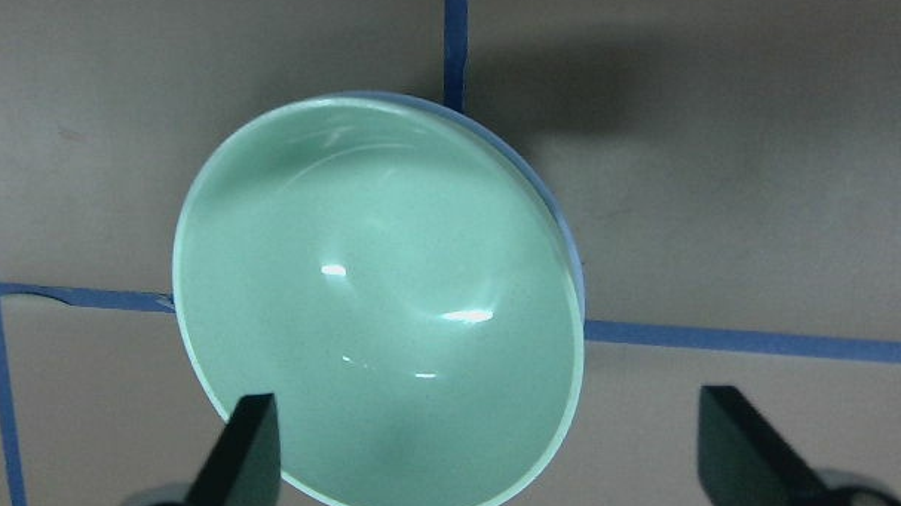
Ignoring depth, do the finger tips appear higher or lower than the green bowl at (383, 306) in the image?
Lower

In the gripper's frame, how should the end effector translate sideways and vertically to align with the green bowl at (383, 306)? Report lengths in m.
Left: 0.033m and down: 0.023m

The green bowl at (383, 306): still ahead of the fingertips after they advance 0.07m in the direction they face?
Yes

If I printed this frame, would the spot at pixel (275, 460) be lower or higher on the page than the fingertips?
Lower

